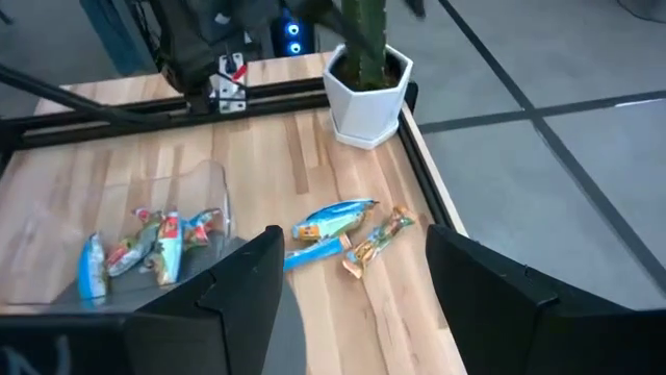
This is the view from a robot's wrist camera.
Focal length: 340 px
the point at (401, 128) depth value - 2.1 ft
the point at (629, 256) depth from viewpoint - 4.5 ft
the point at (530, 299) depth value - 0.2 ft
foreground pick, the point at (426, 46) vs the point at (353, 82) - the point at (353, 82)
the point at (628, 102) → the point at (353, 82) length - 7.1 ft
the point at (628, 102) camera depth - 6.3 ft
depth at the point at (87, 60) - 7.2 ft
